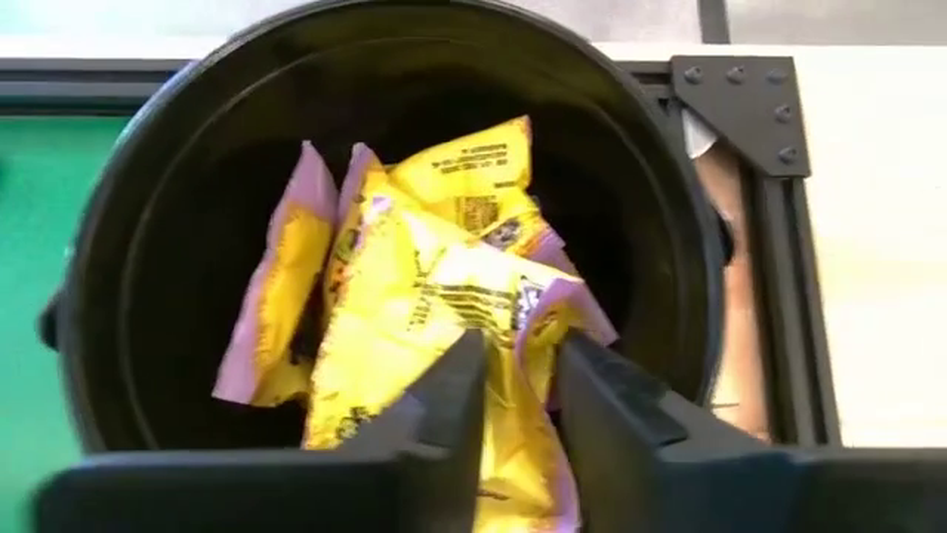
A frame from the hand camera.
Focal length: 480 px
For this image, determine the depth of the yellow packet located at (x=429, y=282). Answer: 12.0cm
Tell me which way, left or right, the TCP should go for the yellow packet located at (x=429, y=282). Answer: Left
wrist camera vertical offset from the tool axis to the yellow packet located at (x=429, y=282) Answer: 1.0cm up
